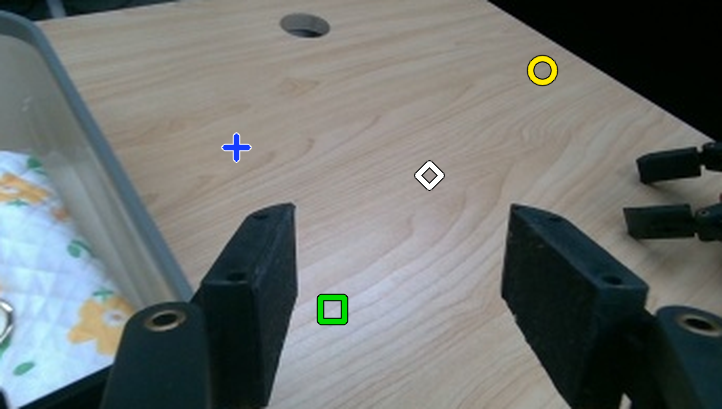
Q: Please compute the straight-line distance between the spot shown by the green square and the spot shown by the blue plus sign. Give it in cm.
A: roughly 14.1 cm
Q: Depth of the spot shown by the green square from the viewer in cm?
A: roughly 24.8 cm
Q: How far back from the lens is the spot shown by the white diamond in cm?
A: roughly 33.3 cm
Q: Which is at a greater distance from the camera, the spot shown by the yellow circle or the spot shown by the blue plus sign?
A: the spot shown by the yellow circle
